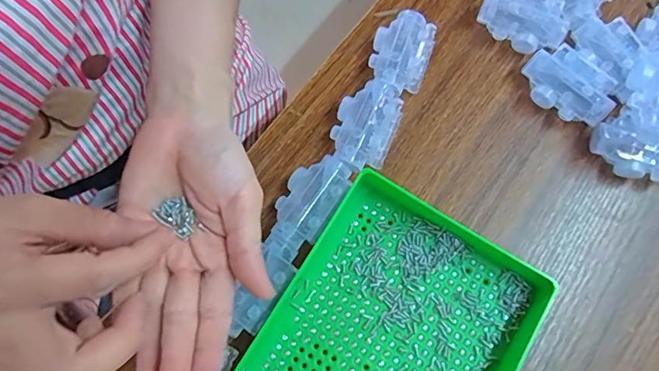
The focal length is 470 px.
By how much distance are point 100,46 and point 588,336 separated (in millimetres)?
369

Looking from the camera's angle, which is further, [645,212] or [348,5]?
[348,5]

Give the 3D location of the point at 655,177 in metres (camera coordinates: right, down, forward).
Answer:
(0.238, -0.007, 0.337)

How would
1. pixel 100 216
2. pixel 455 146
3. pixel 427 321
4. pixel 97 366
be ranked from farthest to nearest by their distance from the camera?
pixel 455 146 > pixel 427 321 > pixel 100 216 > pixel 97 366

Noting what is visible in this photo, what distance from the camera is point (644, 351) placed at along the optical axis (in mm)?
327

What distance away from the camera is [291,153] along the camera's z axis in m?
0.373

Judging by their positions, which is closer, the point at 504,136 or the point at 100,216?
the point at 100,216

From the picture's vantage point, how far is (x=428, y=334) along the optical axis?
1.063 ft

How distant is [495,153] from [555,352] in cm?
14.7

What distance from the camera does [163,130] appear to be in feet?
0.919

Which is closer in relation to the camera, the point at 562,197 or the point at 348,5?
the point at 562,197

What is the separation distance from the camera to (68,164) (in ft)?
1.156

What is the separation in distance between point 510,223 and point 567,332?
0.269 feet

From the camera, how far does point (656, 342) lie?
32.7 cm

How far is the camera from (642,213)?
1.147 feet

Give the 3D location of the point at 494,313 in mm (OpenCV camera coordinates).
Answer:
(113, 86, 325)

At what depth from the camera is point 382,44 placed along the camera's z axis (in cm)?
37.2

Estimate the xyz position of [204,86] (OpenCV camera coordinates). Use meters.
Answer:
(-0.078, -0.062, 0.290)

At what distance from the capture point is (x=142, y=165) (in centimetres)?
27.9

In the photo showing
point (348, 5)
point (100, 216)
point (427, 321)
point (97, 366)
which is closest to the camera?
point (97, 366)

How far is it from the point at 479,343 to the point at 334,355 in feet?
0.318

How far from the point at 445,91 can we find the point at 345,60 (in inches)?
3.43

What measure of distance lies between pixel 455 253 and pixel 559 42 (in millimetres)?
190
